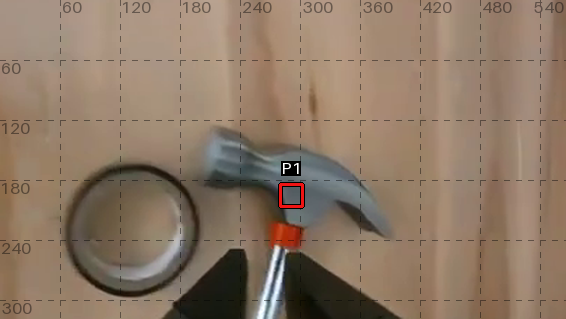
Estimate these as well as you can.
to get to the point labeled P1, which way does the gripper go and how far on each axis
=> right: 0.5 inches; up: 0.1 inches; forward: 1.7 inches
